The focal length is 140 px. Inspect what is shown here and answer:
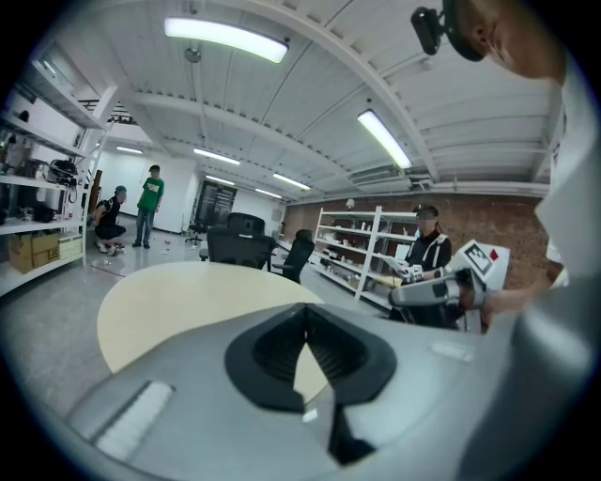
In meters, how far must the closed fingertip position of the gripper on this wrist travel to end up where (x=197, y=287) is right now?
0.64

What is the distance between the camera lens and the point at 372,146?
6.672ft

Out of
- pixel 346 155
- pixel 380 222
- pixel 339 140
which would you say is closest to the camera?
pixel 339 140

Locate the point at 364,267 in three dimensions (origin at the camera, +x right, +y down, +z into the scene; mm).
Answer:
(1197, 627, 2562)

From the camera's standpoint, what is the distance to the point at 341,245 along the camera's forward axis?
323.3cm

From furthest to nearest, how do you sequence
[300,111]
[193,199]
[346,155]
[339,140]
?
1. [193,199]
2. [346,155]
3. [339,140]
4. [300,111]

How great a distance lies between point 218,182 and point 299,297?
16.607 feet

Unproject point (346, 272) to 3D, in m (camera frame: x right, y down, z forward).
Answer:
(1.044, 0.919, 3.263)

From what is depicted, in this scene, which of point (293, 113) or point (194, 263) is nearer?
point (194, 263)

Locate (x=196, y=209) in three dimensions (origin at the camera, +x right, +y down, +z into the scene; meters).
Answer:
(-3.590, -0.875, 4.115)

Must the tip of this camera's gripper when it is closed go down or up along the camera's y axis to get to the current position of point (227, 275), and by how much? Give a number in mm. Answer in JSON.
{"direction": "down", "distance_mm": 181}

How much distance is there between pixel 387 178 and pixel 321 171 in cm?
164.5

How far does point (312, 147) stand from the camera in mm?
2563

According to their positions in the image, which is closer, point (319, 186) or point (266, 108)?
point (266, 108)

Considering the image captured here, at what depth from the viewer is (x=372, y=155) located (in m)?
2.29

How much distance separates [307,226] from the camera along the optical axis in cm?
473.4

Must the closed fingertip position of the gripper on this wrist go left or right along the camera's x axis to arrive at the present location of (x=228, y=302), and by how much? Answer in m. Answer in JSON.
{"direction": "left", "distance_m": 0.302}

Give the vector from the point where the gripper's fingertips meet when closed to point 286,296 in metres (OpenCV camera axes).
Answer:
(-0.089, 0.263, 0.579)

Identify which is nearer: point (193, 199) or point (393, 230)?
point (393, 230)

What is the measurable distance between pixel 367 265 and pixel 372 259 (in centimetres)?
53.6

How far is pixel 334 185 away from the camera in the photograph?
13.306 ft

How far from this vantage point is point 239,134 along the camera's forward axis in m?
2.39

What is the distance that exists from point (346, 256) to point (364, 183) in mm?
1853

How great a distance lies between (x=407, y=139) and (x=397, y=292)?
246.7 centimetres

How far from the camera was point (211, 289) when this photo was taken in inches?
21.30

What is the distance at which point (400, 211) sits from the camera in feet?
8.89

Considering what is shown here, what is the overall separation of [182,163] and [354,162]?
4.80m
